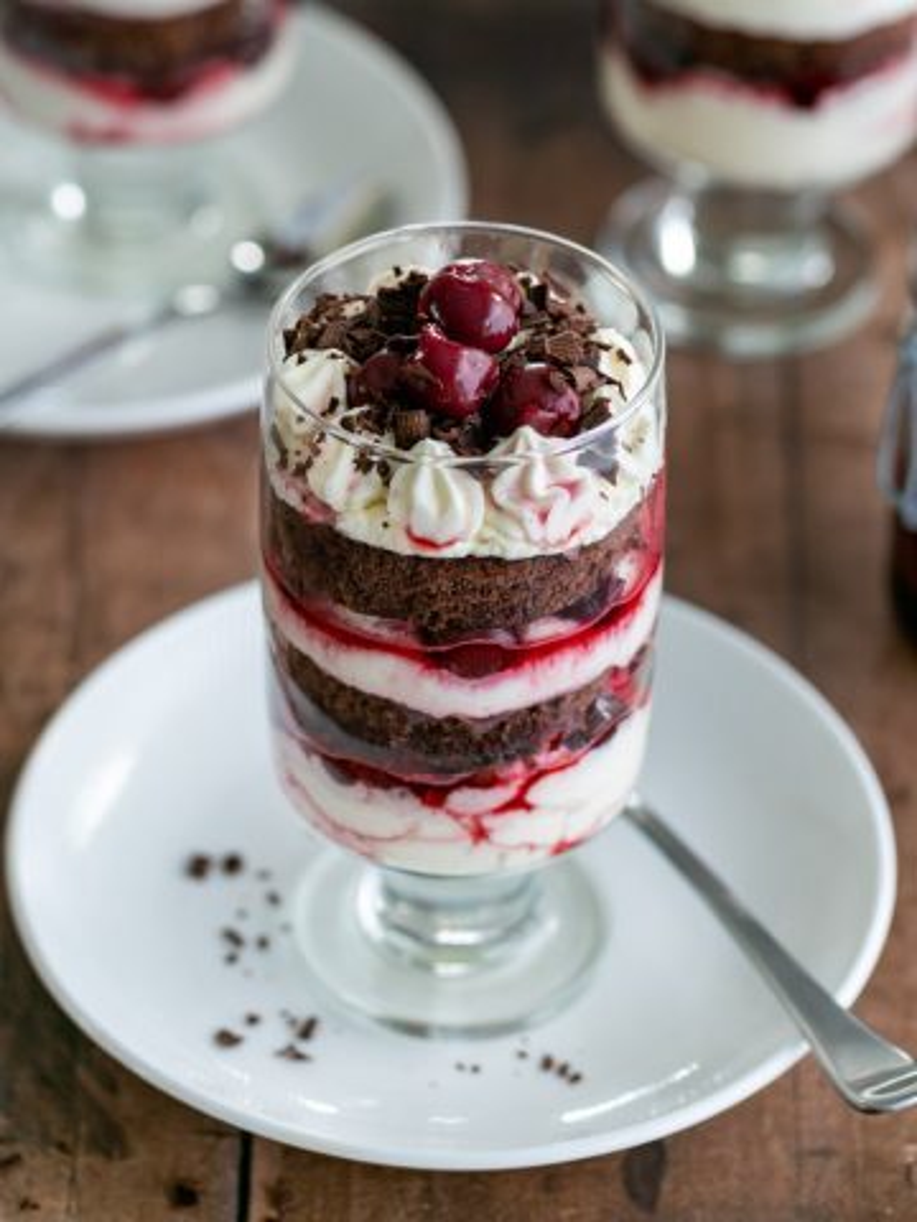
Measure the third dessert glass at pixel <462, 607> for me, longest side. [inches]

It's 6.1 inches long.

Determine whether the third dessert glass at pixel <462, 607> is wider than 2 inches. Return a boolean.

true

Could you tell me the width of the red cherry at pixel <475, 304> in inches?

It measures about 0.7 inches.

